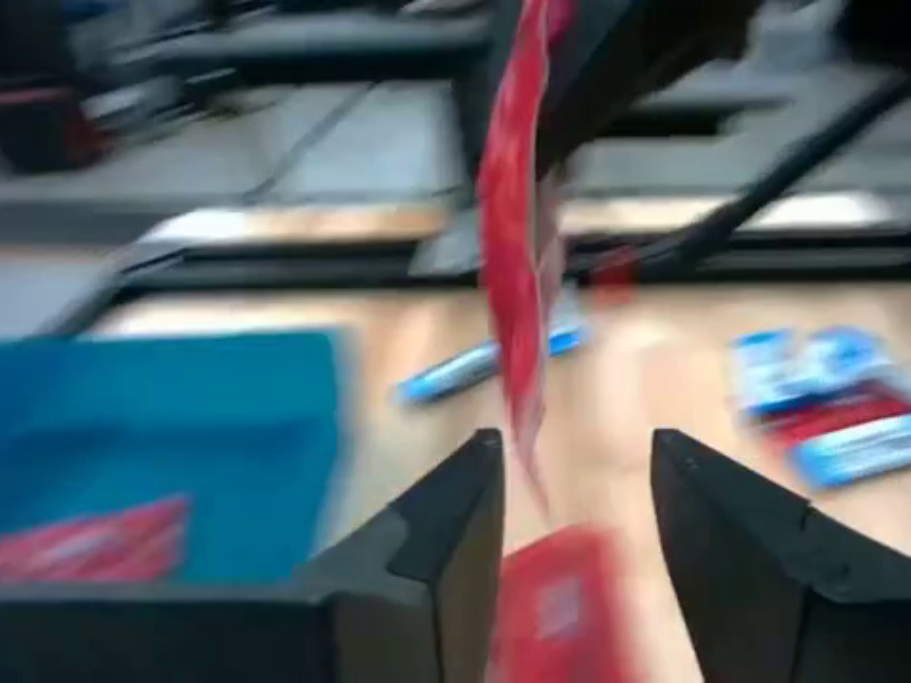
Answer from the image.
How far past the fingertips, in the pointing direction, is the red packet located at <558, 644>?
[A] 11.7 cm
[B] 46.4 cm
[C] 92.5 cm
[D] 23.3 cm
[A]
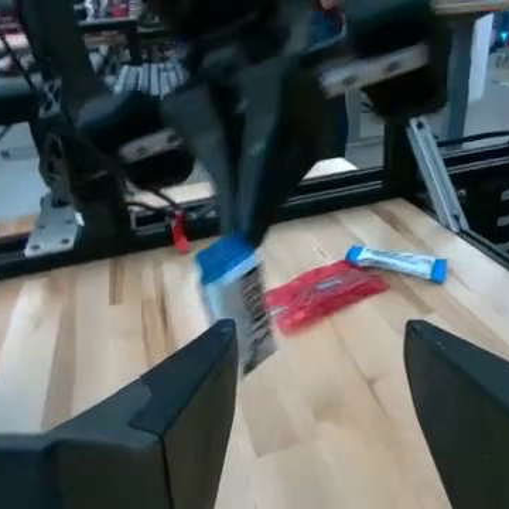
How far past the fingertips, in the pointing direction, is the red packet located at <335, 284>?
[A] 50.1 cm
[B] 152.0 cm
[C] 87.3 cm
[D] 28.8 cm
[D]
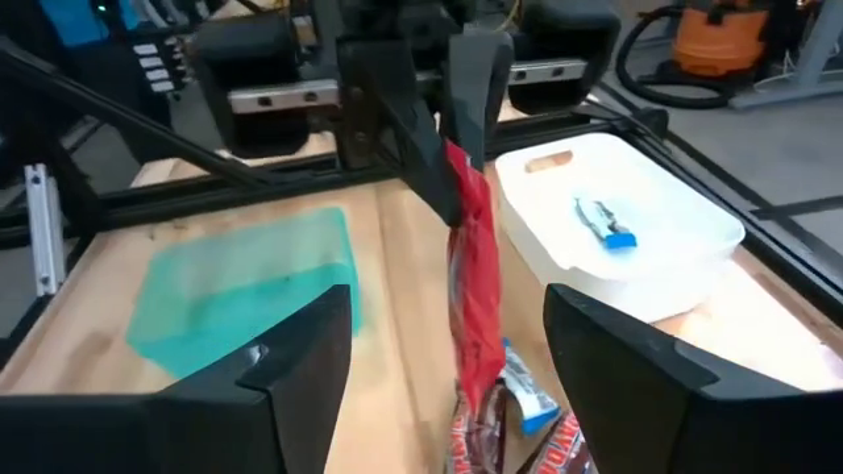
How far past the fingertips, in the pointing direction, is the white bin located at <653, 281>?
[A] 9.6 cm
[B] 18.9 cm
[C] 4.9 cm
[B]
